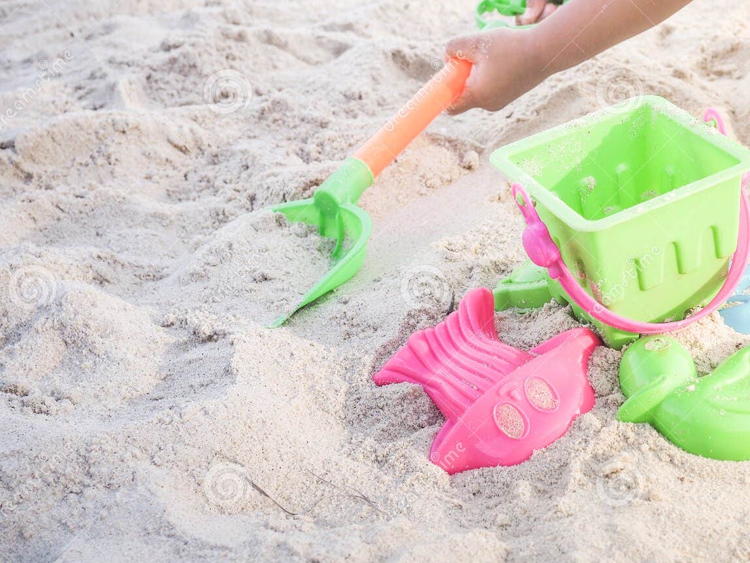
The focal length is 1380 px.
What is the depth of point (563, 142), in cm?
80.3
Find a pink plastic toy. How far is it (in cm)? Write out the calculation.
Location: (494, 386)
Opposite edges: (381, 367), (593, 403)
Apparent span = sqrt((593 - 381)^2 + (403 - 367)^2) = 215 px
Physical span: about 11.5 cm
Distance from the camera = focal length * physical span / apparent span = 1380 * 11.5 / 215 = 73.8 cm
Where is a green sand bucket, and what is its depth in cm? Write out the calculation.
Location: (630, 209)
Opposite edges: (499, 287), (739, 193)
Apparent span = sqrt((739 - 499)^2 + (287 - 193)^2) = 258 px
Physical span: about 14.3 cm
Distance from the camera = focal length * physical span / apparent span = 1380 * 14.3 / 258 = 76.5 cm
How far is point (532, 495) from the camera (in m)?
0.70
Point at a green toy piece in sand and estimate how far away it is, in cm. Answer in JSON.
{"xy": [724, 395], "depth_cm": 71.3}
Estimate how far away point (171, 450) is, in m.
0.71
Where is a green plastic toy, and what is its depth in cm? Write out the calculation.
Location: (362, 174)
Opposite edges: (270, 325), (452, 57)
Apparent span = sqrt((452 - 270)^2 + (325 - 57)^2) = 324 px
Physical span: about 21.5 cm
Distance from the camera = focal length * physical span / apparent span = 1380 * 21.5 / 324 = 91.6 cm
